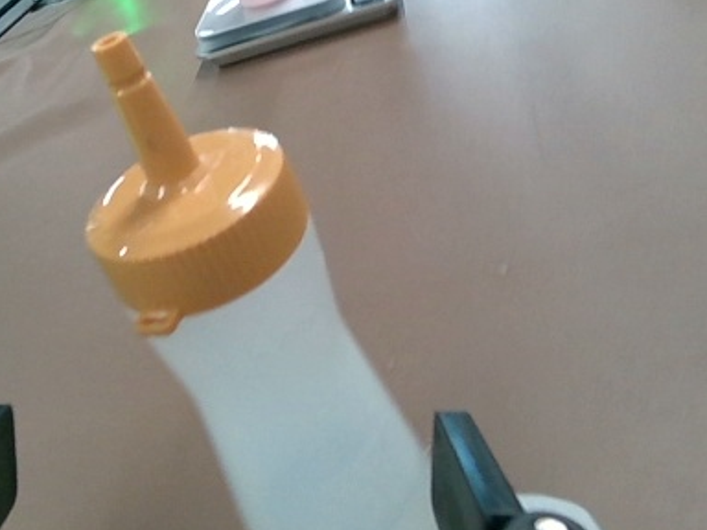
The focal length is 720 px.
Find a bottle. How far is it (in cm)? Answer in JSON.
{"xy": [201, 236], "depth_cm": 15.5}
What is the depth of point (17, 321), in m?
0.442
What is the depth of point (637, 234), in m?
0.325
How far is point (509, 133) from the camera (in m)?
0.427
